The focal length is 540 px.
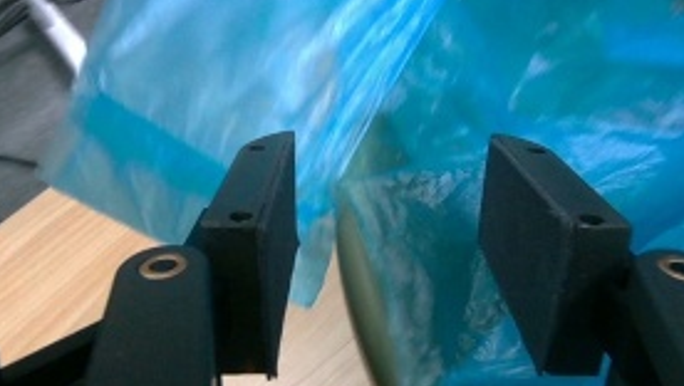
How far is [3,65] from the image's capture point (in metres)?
1.60

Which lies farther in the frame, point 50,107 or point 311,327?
point 50,107

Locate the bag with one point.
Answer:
[313, 50]

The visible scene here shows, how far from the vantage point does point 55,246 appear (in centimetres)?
38.2

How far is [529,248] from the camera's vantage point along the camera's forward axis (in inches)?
3.39

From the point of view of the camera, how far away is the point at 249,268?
0.08 metres

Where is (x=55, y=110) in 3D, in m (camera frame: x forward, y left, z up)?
(1.432, 0.770, 0.224)

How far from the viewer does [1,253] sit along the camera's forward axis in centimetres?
38.9

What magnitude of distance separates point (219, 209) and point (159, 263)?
0.01 m

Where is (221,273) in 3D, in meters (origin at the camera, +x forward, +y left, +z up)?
(0.078, 0.017, -0.011)

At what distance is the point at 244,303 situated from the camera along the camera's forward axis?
0.08m

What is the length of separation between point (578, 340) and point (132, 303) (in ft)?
0.20

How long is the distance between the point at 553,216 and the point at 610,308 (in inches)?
0.56

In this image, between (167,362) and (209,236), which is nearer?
(167,362)

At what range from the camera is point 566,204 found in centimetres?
7.8

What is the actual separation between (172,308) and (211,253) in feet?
0.05

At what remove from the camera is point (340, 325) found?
30.7cm

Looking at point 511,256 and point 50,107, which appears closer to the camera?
point 511,256
